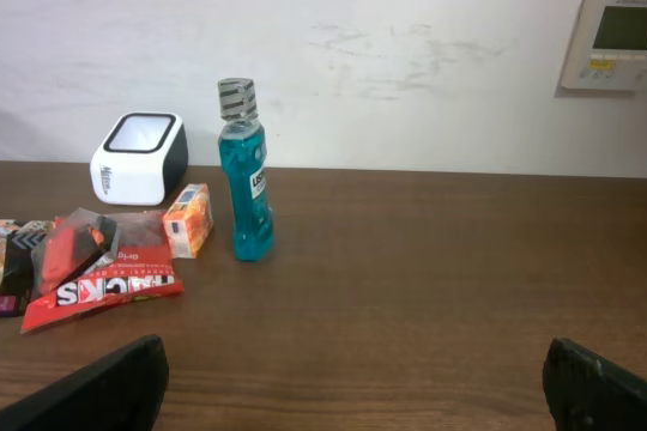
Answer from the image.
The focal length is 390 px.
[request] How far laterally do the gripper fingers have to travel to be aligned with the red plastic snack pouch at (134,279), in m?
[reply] left by 0.191
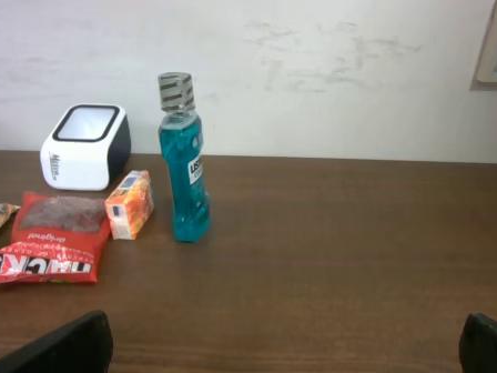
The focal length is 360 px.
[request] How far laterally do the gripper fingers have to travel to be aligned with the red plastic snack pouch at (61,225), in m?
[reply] left by 0.225
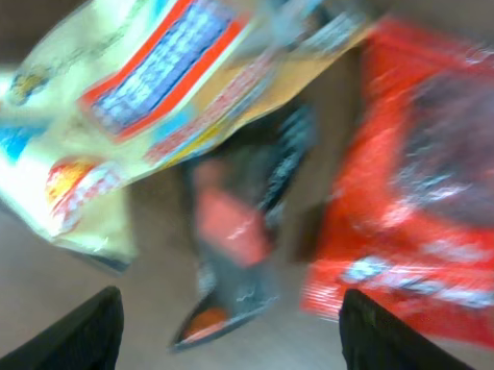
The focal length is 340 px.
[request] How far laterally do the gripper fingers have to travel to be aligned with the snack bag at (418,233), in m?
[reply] right by 0.098
